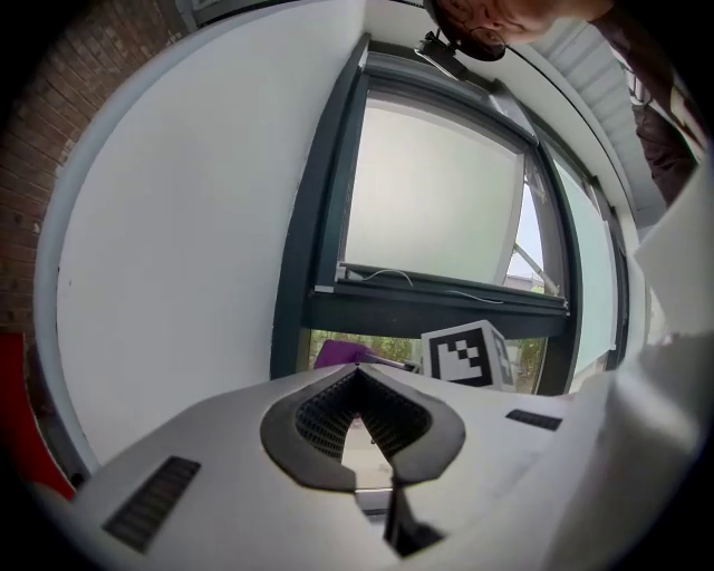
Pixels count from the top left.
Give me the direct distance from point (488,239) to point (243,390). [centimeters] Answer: 84.5 cm
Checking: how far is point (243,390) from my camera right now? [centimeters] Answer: 6.3 cm
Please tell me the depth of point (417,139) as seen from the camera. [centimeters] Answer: 49.3 cm
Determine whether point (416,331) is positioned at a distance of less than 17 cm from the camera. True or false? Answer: false
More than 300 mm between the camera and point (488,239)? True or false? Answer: true
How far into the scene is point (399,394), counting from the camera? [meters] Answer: 0.069 m
